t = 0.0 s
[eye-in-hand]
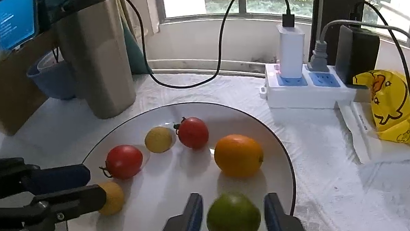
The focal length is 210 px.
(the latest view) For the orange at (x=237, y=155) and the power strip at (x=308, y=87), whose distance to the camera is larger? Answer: The power strip.
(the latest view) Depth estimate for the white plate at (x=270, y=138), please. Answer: 6.3 inches.
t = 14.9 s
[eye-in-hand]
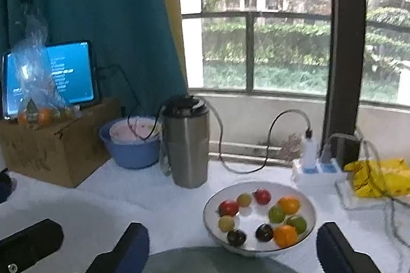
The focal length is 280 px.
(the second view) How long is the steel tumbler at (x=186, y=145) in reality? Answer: 7.1 inches.
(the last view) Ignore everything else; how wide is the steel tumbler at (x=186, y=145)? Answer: 3.6 inches.
